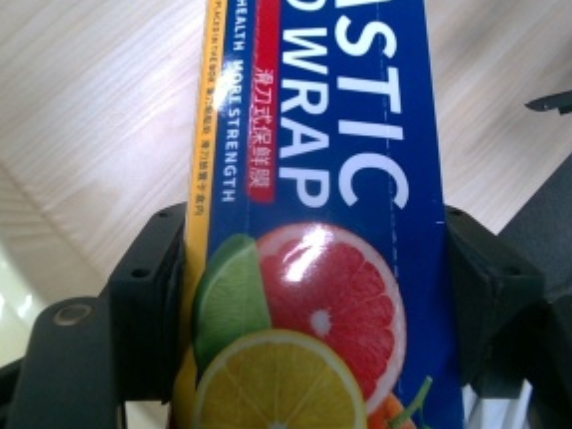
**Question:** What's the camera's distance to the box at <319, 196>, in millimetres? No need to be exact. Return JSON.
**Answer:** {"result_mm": 88}

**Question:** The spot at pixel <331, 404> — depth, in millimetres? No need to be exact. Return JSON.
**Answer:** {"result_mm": 74}

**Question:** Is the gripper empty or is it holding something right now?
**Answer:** Holding something

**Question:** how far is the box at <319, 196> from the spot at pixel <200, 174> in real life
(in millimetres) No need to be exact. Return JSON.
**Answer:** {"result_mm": 24}

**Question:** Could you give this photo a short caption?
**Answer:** Gripper holding a plastic food wrap box

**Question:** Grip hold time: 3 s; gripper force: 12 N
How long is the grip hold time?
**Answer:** 3 s

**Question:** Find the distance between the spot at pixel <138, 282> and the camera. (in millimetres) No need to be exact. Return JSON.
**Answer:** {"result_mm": 69}

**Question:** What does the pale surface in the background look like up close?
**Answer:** It has a light wood-grain pattern with fine streaks running across it.

